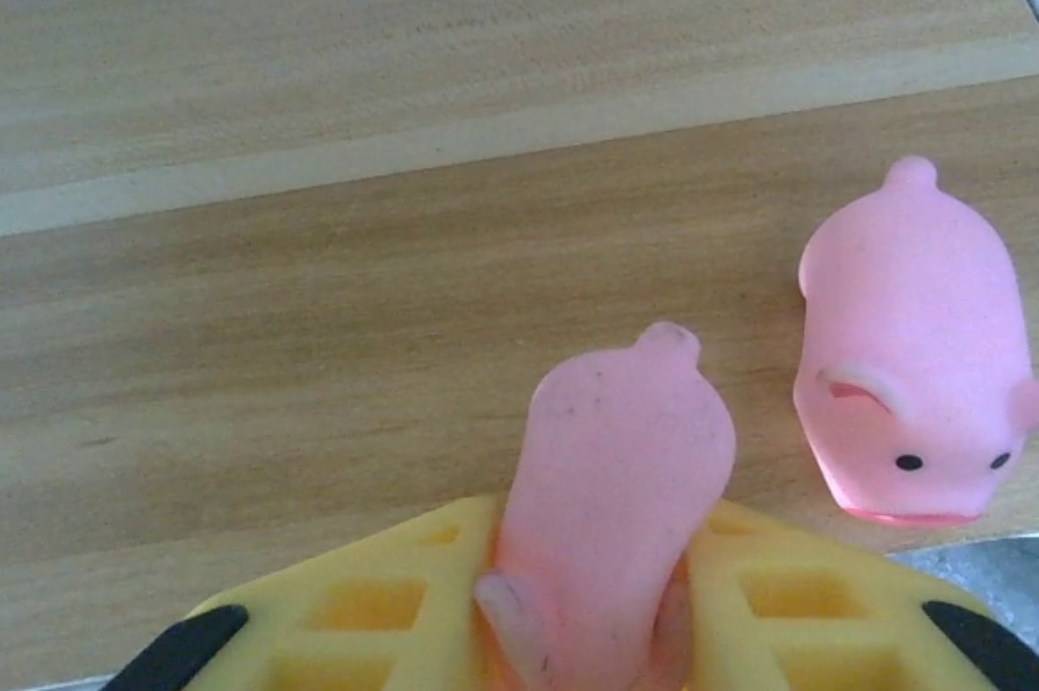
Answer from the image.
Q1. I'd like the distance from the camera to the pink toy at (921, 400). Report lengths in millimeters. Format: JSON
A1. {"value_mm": 85}

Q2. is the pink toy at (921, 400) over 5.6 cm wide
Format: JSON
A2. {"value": false}

